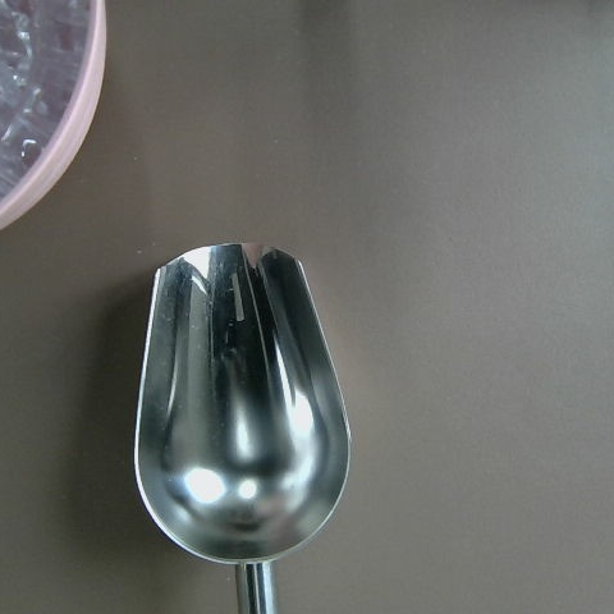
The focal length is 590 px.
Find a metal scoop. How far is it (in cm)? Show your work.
Position in the image: (239, 422)
Edges: (136, 429), (348, 429)
Size in pixels = 348 - 136 = 212 px
Actual size: about 9.8 cm
Distance = focal length * actual size / size in pixels = 590 * 9.8 / 212 = 27.3 cm
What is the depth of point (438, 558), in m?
0.32
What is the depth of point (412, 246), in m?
0.31
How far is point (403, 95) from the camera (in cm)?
30.8
